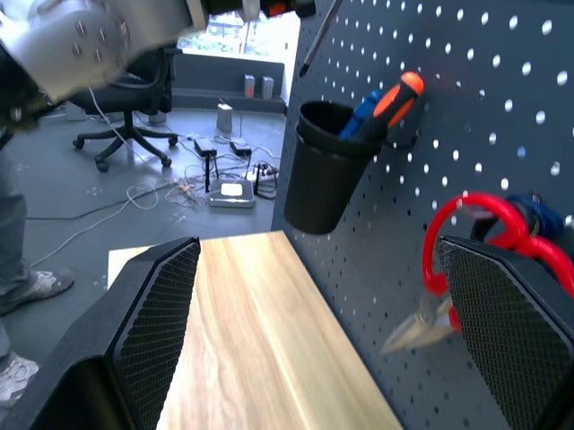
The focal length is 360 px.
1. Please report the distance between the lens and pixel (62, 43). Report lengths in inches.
7.5 inches
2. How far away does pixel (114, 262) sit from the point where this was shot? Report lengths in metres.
0.533 metres
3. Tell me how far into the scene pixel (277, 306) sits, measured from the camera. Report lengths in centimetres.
50.3 centimetres
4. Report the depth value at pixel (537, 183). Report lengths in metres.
0.217 metres
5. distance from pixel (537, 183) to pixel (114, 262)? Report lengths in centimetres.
52.8 centimetres
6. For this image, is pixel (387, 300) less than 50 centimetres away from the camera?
yes
